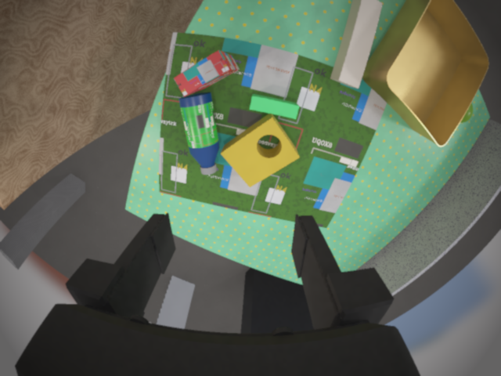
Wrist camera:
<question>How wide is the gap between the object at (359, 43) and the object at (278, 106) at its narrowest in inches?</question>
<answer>3 inches.</answer>
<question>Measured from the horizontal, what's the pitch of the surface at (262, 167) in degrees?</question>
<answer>0 degrees.</answer>
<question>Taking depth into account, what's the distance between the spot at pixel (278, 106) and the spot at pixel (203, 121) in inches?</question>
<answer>5 inches.</answer>
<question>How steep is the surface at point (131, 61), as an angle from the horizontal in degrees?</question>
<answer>90 degrees.</answer>
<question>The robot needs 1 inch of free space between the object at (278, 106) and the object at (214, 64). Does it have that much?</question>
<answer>Yes.</answer>
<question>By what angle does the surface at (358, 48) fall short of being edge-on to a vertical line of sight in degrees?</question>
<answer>90 degrees.</answer>
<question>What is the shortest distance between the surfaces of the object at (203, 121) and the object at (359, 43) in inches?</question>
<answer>8 inches.</answer>
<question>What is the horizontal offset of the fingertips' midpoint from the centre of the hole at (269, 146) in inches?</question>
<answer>2 inches.</answer>
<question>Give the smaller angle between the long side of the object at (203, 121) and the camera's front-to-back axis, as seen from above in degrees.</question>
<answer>10 degrees.</answer>
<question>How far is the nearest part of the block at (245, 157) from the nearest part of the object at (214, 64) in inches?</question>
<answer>4 inches.</answer>
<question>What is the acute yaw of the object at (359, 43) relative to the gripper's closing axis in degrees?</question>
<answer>77 degrees.</answer>
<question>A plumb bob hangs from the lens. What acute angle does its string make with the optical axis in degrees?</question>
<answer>32 degrees.</answer>
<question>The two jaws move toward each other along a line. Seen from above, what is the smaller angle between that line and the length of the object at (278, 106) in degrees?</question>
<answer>10 degrees.</answer>
